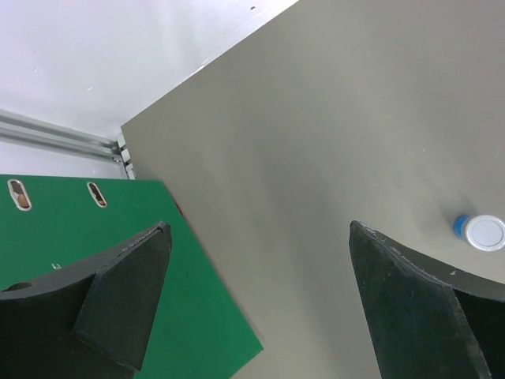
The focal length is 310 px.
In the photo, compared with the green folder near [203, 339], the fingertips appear higher.
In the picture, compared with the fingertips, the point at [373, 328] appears lower.
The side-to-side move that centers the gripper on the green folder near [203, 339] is 6 cm left.
